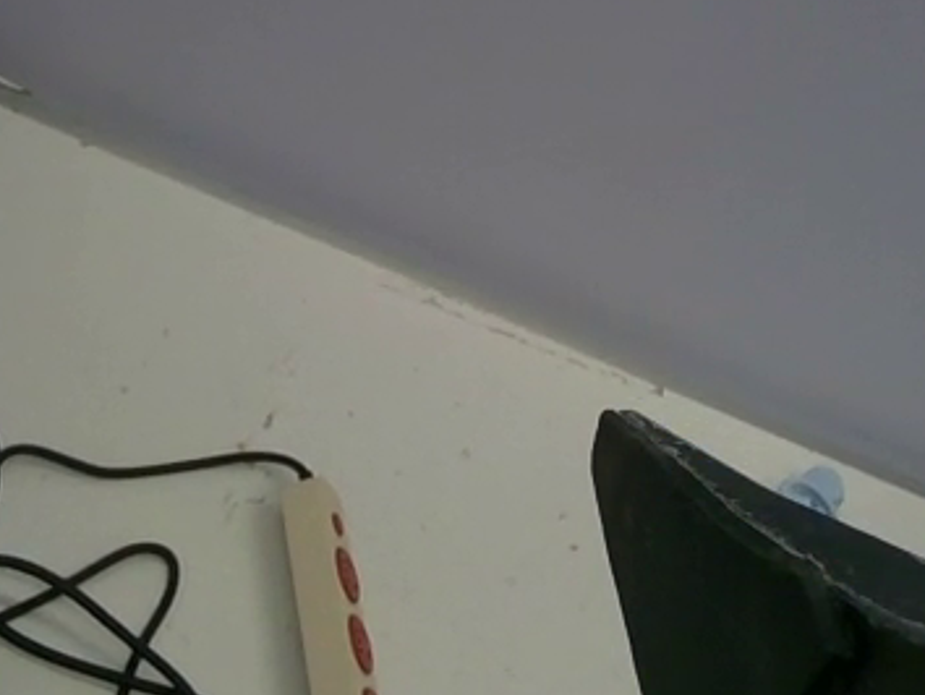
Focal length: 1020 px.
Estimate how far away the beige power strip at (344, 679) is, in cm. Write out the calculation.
Physical span ≈ 3.9 cm
Endpoints: (310, 685), (374, 675)
Span in the image = sqrt((374 - 310)^2 + (685 - 675)^2) = 65 px
Depth = focal length * physical span / span in the image = 1020 * 3.9 / 65 = 61.2 cm
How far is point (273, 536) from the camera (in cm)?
68.6
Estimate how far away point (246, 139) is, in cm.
88.0
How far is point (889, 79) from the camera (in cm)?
74.2
